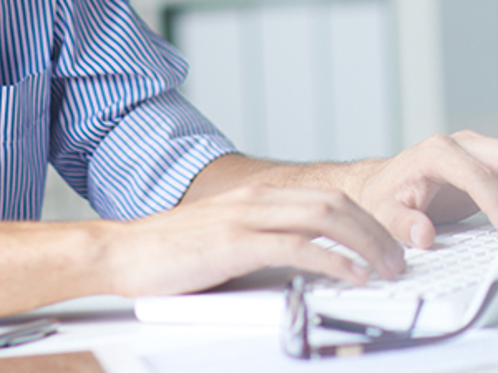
Question: What's the camera depth reading for the eyeglasses at (372, 334), in centimetres? Just the number.
Answer: 89.7

